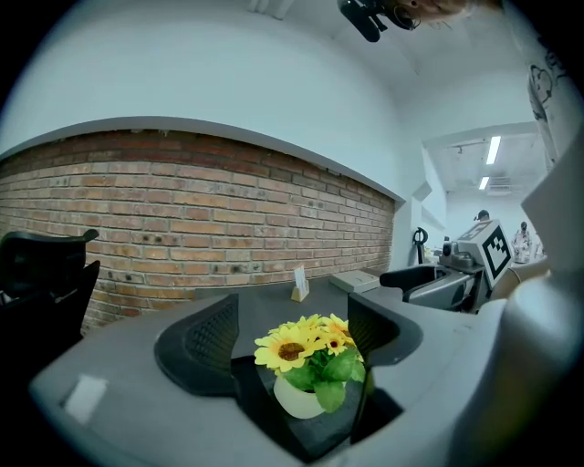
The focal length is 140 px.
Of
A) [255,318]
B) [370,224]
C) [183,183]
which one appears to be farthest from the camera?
[370,224]

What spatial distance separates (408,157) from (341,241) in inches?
49.81

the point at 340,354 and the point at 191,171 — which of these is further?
the point at 191,171

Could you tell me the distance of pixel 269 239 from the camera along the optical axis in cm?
65.8

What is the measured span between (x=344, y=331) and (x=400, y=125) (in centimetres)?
206.9

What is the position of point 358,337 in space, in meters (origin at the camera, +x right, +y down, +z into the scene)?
(0.040, 0.066, 0.069)

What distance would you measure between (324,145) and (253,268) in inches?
27.57

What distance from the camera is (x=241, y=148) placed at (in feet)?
1.82

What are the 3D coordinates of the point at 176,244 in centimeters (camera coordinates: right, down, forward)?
(-48.1, 5.5, 46.0)

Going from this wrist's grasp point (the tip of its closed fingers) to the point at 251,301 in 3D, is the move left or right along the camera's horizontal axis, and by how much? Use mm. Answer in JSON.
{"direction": "left", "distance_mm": 176}

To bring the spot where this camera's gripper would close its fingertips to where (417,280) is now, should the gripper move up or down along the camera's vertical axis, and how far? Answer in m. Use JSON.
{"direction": "down", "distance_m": 0.033}

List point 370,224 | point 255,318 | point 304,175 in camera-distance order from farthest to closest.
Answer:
point 370,224 → point 304,175 → point 255,318

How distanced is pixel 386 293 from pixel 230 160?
0.99 meters

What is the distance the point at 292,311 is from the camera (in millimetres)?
455

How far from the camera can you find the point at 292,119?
526 millimetres

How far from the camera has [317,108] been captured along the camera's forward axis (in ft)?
1.93

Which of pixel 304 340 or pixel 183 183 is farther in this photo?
pixel 183 183

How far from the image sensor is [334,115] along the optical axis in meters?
0.65

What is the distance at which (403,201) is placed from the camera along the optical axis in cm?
118.4

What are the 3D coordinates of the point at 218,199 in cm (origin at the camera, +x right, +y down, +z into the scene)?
(-32.2, -13.7, 53.4)

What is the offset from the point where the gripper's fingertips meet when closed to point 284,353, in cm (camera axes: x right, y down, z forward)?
(-2.2, 11.0, 3.9)

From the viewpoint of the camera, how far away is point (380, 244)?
1171mm

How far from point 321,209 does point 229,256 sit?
22.00 inches

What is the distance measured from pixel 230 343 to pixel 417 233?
1683mm

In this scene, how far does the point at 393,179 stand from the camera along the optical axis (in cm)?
100.5

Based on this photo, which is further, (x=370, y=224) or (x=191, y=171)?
(x=370, y=224)

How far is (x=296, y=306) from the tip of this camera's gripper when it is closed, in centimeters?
44.9
